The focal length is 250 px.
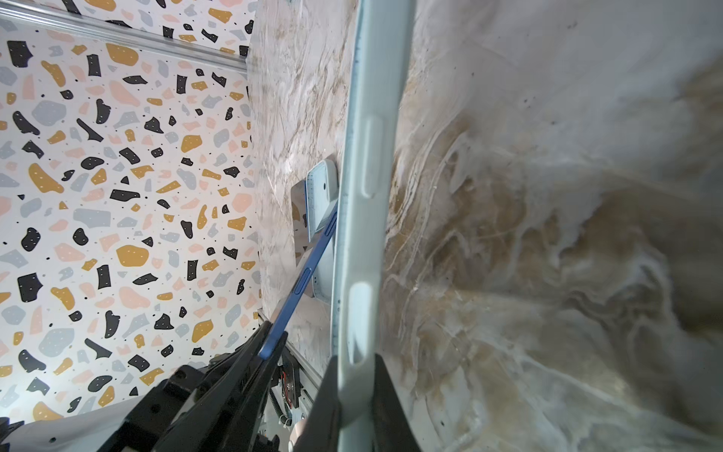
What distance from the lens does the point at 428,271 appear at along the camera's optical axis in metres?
0.162

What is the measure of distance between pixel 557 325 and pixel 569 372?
0.055 ft

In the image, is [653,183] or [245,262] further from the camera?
[245,262]

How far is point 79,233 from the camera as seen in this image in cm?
61.4

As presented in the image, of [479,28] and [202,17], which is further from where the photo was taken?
[202,17]

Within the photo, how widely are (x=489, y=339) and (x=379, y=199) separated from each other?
0.108 metres

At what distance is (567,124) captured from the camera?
0.317 feet

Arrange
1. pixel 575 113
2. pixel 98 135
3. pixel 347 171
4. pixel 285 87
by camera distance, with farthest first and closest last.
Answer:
1. pixel 98 135
2. pixel 285 87
3. pixel 575 113
4. pixel 347 171

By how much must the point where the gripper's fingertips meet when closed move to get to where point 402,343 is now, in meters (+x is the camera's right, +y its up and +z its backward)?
(0.035, -0.033, -0.093)

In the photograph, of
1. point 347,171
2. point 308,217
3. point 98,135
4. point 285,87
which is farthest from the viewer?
point 98,135

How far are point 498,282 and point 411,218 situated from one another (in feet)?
0.217

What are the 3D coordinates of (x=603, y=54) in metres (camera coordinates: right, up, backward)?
(0.085, 0.055, -0.087)

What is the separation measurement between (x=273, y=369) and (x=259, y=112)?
601 mm

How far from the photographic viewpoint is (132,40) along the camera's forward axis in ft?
2.201

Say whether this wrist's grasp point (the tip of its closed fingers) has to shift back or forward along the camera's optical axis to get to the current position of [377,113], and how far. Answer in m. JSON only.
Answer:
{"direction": "back", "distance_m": 0.035}

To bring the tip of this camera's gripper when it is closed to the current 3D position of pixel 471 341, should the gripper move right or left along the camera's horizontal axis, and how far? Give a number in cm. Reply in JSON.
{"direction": "right", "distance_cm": 6.3}

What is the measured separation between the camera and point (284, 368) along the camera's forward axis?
0.462 m

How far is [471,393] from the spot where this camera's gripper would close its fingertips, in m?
0.086

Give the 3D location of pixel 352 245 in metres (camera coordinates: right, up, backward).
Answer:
(-0.001, -0.005, -0.064)

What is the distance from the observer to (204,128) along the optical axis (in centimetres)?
75.7

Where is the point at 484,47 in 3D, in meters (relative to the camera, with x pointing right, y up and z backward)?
(0.063, 0.080, -0.124)

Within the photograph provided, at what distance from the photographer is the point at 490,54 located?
12.1 cm

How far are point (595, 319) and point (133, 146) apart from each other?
36.42 inches

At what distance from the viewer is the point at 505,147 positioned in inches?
4.61

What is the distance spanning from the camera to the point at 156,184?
27.30 inches

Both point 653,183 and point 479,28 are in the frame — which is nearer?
point 653,183

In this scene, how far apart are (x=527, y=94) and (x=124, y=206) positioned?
0.870 metres
